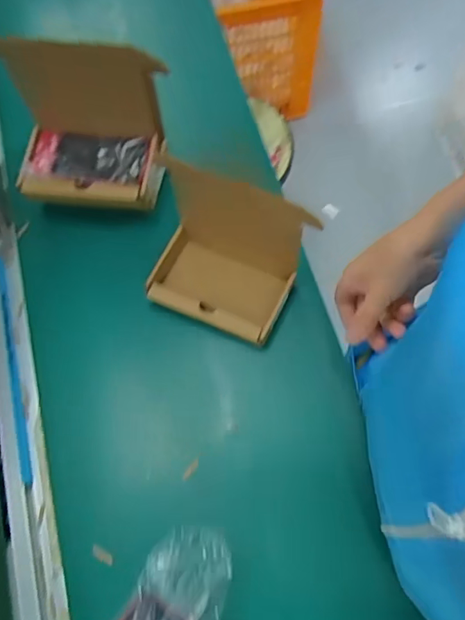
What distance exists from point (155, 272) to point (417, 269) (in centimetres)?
25.5

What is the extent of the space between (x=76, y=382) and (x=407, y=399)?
42.3 centimetres

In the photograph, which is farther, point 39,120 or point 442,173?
point 442,173

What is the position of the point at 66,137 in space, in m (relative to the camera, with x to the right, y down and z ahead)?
(-0.181, -0.188, 0.552)

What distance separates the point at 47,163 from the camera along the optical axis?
53.3 cm

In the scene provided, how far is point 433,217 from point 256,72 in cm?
139.0

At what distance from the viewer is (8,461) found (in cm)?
47.7

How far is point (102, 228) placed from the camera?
1.920 ft

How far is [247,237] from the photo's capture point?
483 mm

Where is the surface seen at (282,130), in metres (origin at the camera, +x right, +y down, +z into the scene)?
(0.110, -0.391, 1.084)

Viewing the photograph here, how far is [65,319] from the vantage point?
0.60 m

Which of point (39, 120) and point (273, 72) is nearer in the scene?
point (39, 120)

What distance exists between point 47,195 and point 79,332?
166mm

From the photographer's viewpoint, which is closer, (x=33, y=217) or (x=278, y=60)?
(x=33, y=217)

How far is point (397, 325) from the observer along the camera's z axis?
1.449 ft

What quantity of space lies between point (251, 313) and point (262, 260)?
0.192 ft

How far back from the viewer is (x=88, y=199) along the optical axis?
0.53 m

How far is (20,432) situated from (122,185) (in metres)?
0.26

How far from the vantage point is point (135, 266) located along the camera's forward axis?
0.59 m

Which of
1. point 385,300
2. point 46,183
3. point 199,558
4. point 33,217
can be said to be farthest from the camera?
point 33,217

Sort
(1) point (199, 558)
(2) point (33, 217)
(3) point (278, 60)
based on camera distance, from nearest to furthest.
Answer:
(1) point (199, 558), (2) point (33, 217), (3) point (278, 60)

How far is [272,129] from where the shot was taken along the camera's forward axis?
108.5 cm

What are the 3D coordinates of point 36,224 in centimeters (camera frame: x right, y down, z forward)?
(-22.4, -9.8, 58.2)
